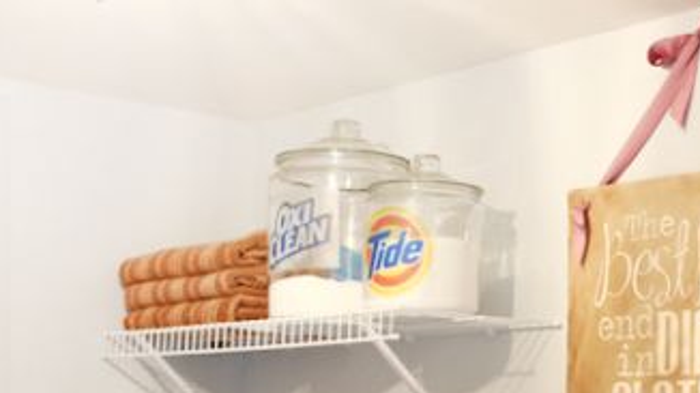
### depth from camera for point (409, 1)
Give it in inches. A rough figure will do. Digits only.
104

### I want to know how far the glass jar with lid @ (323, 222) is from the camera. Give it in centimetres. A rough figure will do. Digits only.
273

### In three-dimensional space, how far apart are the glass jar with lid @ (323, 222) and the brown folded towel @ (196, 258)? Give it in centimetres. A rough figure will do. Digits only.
30

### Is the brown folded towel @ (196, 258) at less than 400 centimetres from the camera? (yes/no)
Yes

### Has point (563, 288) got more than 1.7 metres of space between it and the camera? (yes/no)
Yes

